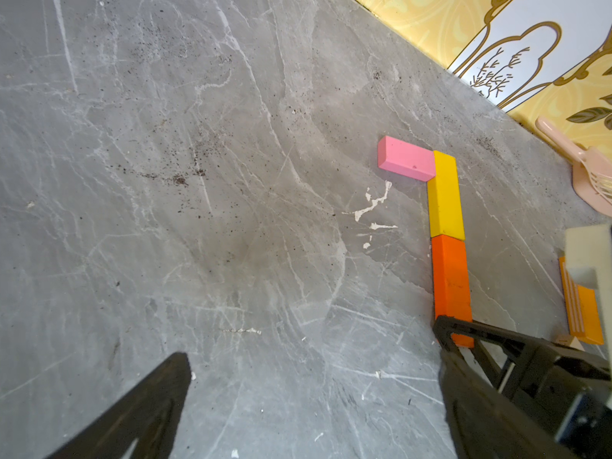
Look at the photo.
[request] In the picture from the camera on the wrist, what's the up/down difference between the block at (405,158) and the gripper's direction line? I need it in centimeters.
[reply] Up 2.6 cm.
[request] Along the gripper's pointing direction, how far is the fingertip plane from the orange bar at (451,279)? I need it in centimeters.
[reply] 12.0 cm.
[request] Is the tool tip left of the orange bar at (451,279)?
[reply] Yes.
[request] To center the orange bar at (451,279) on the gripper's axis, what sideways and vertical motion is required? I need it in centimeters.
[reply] Right 12.6 cm; down 5.7 cm.
